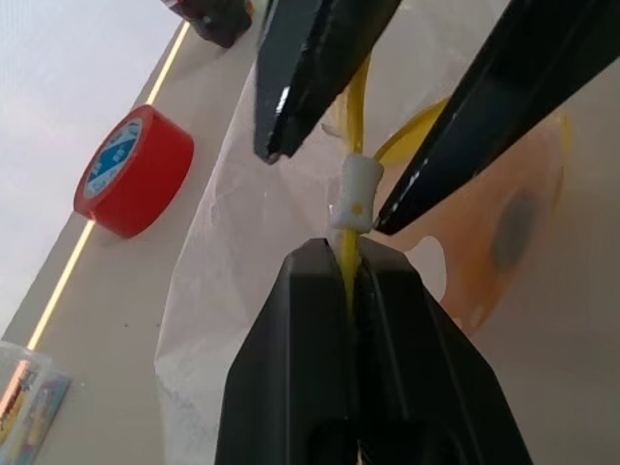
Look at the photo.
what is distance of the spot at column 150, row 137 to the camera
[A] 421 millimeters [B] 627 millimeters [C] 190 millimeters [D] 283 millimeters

A

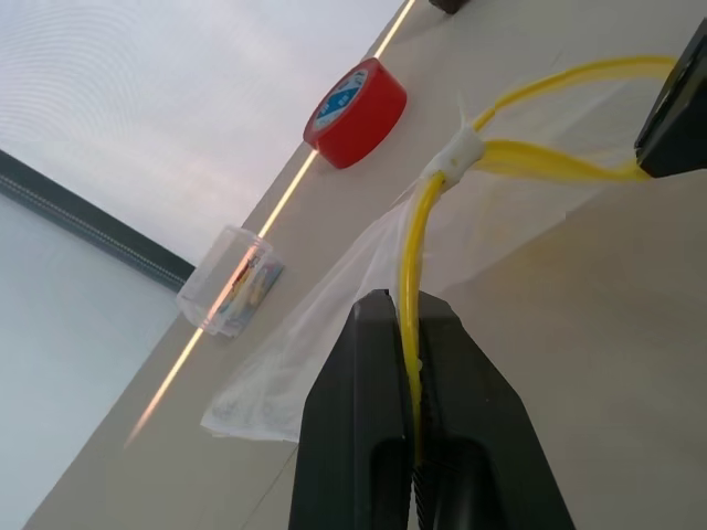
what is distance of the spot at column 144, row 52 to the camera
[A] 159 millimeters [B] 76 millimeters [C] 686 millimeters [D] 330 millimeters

C

